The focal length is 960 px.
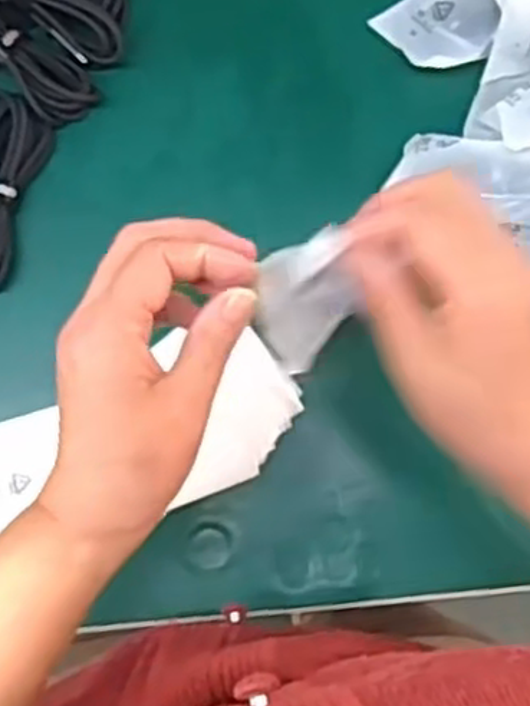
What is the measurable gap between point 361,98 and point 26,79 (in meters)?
0.195

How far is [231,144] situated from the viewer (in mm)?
575

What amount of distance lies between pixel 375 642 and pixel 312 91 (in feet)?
1.092

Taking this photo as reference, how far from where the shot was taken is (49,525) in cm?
36.4

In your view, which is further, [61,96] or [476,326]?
[61,96]

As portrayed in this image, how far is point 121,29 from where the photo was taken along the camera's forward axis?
0.557 m

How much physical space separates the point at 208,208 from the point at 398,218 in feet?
0.686

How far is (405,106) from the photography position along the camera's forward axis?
0.579 meters

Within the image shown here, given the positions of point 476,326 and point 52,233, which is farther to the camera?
point 52,233

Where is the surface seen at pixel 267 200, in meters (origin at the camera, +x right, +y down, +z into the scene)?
(0.002, -0.093, 0.582)

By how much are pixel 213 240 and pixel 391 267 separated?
2.89 inches

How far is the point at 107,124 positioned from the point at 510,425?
0.309 m

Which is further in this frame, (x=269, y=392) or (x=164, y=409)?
(x=269, y=392)

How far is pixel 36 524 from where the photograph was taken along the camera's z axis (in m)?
0.367

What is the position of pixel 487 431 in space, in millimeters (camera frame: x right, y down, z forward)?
(87, 30, 373)

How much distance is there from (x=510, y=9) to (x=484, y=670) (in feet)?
1.306

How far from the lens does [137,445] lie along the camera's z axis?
1.182 ft

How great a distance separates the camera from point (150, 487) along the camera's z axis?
1.193 feet

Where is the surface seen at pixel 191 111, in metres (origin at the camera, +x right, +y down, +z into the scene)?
(-0.043, -0.143, 0.567)

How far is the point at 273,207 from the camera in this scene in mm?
582

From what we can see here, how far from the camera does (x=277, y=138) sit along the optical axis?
580 millimetres
